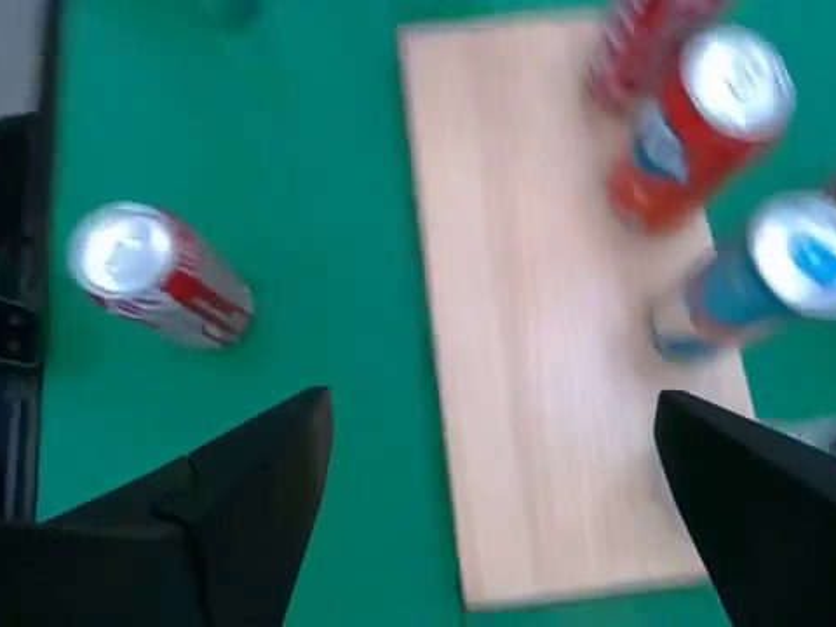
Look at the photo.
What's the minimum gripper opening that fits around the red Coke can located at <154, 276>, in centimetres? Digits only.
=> 6
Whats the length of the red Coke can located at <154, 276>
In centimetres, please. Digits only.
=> 12
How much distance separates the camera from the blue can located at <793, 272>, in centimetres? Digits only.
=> 24
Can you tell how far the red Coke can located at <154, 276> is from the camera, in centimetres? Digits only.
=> 29
